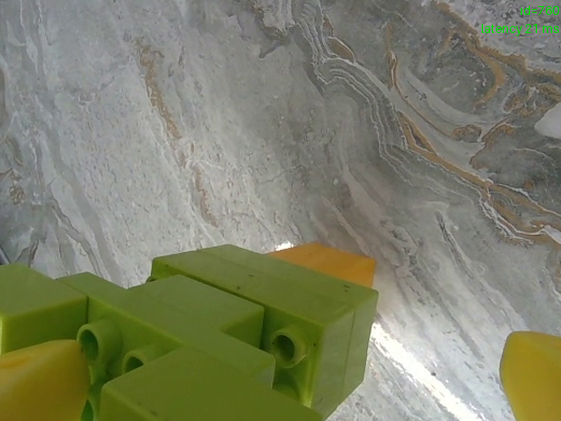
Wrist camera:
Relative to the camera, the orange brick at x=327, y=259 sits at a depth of 0.173m.
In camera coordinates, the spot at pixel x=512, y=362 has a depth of 0.091m.
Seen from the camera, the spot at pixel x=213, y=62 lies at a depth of 0.219m.
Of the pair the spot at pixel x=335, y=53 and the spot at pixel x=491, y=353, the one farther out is the spot at pixel x=335, y=53.
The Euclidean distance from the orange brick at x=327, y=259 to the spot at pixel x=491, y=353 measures 0.070m.
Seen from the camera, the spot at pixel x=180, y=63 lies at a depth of 0.232m.
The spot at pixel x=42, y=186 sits 0.317m from the camera.
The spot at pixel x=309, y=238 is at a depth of 0.192m.
